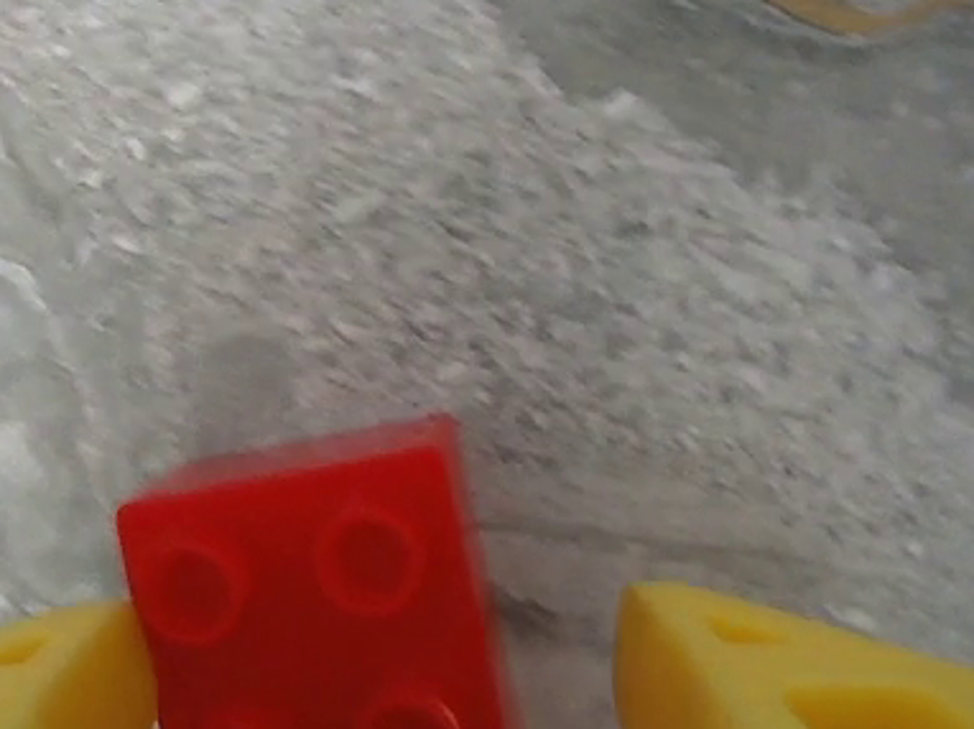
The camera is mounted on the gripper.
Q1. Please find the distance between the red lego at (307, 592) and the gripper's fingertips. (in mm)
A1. 12 millimeters.

